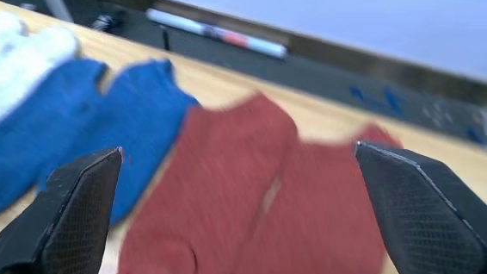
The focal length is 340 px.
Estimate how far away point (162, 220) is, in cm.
24.7
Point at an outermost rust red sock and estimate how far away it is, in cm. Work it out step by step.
Location: (188, 233)
Edges: (158, 185), (253, 228)
Size in pixels = sqrt((253 - 158)^2 + (228 - 185)^2) = 104 px
Physical size ≈ 7.9 cm
Distance from the camera = focal length * physical size / size in pixels = 340 * 7.9 / 104 = 25.8 cm
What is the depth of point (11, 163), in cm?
29.0
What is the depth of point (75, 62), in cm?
36.2
